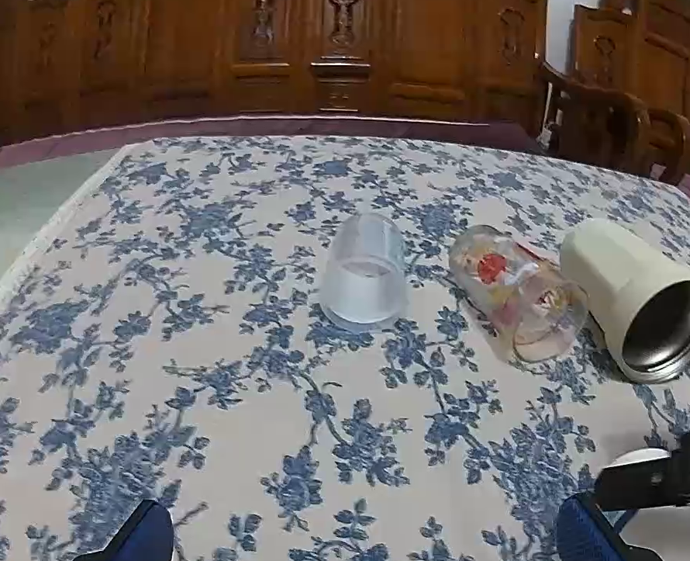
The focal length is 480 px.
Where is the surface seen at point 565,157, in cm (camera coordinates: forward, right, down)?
(109.1, 54.6, -32.9)

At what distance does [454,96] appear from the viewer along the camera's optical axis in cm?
130.5

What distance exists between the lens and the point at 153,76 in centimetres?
125.1

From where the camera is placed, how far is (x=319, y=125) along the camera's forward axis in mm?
1189

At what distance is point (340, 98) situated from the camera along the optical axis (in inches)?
51.15

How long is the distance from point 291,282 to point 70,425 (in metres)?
0.201

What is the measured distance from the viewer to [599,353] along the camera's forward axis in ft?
1.077

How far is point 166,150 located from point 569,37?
4.257ft

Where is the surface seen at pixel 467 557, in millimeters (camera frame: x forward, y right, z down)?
(194, 59, 130)

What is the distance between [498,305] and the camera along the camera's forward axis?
315 millimetres

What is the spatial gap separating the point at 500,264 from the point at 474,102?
3.780ft

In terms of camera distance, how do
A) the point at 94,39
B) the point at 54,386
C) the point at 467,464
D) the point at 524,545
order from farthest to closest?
the point at 94,39 > the point at 54,386 > the point at 467,464 > the point at 524,545

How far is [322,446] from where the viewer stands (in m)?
0.249

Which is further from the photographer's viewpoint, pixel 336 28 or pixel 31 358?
pixel 336 28

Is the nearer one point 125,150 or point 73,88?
point 125,150

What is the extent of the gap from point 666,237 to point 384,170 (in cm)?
39.2

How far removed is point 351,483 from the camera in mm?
229

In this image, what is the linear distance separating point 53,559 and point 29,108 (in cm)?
156.1

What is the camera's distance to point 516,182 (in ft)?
2.038

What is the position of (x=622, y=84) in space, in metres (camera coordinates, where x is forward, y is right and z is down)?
(1.286, 0.882, -0.686)

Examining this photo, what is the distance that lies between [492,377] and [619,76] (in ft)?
4.802

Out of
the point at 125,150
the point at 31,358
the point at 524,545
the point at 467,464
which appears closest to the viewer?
the point at 524,545

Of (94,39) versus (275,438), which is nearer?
(275,438)
